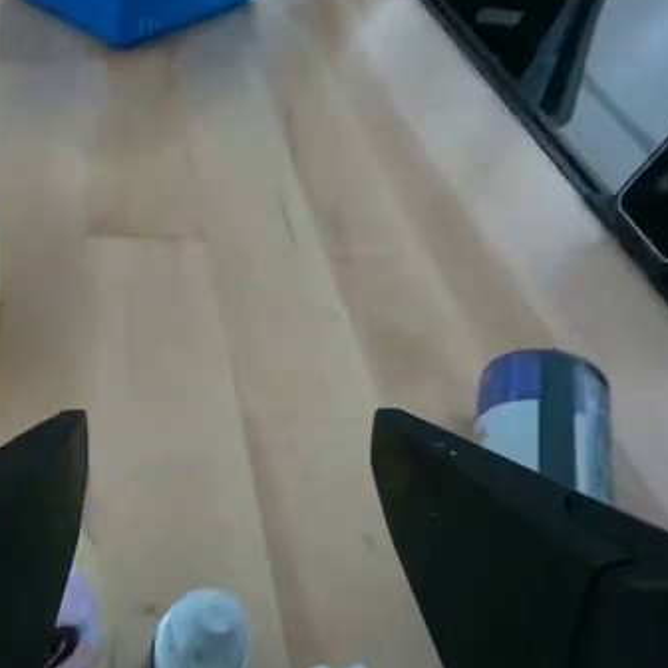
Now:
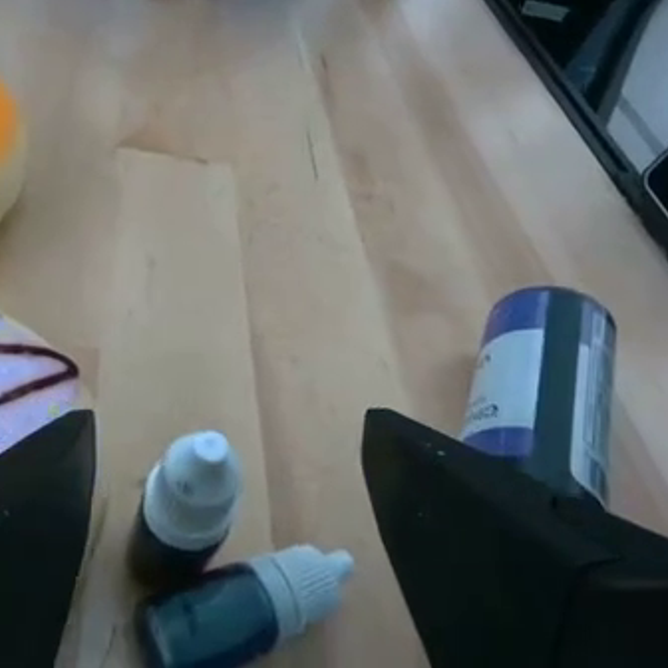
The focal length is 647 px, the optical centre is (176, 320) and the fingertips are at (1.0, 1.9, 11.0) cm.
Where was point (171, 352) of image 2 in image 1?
[164, 460]
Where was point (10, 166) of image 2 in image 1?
out of view
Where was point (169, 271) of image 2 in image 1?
[153, 367]
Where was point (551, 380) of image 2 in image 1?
[550, 457]
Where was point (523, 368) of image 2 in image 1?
[522, 444]
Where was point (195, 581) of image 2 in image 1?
out of view
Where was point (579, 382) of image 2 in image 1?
[578, 456]
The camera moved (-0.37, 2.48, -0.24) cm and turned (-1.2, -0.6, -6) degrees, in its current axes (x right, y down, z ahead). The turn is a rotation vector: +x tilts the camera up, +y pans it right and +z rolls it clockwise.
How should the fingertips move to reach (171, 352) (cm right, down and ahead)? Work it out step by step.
In image 1: (164, 460)
Lens distortion: small
Without the rotation = (164, 460) rotated by (1.2, 0.6, 6) degrees = (157, 444)
Shift in y = 444 - 352 = 92 px
Pixels from centre = 444 - 320 = 124 px
Depth = (focal length * move down - pixels from centre * move ahead) / shift = (647 * 2.48 - 124 * (-0.24)) / 92 = (1604.56 - (-29.76)) / 92 = 1634.32 / 92 = 17.8 cm
Right of the camera = (x - centre x) * depth / focal length = (171 - 176) * 17.8 / 647 = -0.1 cm
Down from the camera = (y - centre y) * depth / focal length = (352 - 320) * 17.8 / 647 = 0.9 cm
From the fingertips = (right, down, depth) - fingertips = (-0.1, 0.9, 17.8) - (1.0, 1.9, 11.0) = (-1.1, -1.0, 6.8) cm
Between the fingers? no
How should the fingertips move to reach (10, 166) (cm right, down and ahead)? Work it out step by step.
In image 1: out of view, so can't triangulate
Depth by eye ≈ 18.2 cm
Right of the camera = (x - centre x) * depth / focal length = (10 - 176) * 18.2 / 647 = -4.7 cm
Down from the camera = (y - centre y) * depth / focal length = (166 - 320) * 18.2 / 647 = -4.3 cm
From the fingertips = (right, down, depth) - fingertips = (-4.7, -4.3, 18.2) - (1.0, 1.9, 11.0) = (-5.7, -6.2, 7.2) cm
Between the fingers? no
